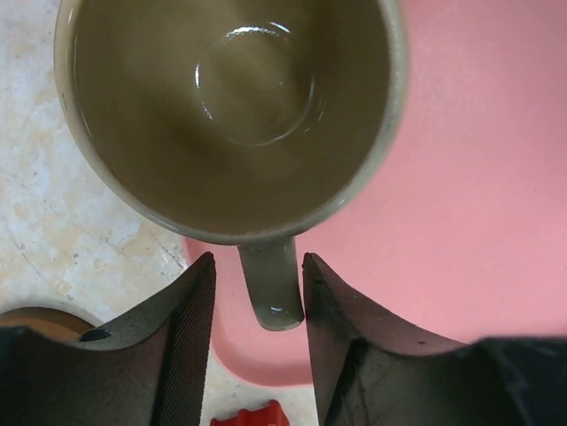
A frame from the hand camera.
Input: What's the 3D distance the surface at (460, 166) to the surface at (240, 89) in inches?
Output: 4 inches
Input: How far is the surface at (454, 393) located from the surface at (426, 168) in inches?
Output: 6 inches
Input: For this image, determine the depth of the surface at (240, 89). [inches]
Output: 6 inches
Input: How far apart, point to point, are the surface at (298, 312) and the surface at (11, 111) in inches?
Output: 7 inches
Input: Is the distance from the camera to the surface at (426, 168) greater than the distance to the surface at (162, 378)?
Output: yes
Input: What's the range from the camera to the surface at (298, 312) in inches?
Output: 5 inches
